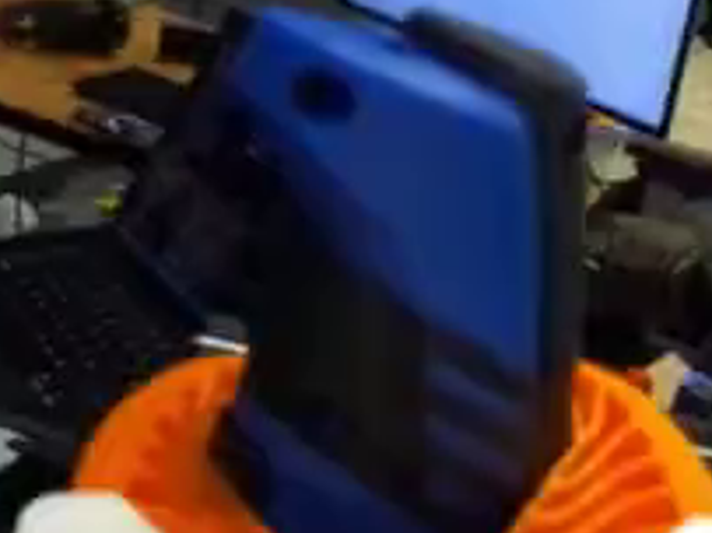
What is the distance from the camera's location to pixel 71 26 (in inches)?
72.57

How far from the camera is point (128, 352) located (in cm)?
88.5

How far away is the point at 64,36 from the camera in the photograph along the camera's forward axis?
1842 millimetres

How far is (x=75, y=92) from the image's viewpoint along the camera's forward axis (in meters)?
1.680

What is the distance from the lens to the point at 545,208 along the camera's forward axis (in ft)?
0.504

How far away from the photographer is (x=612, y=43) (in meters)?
1.481
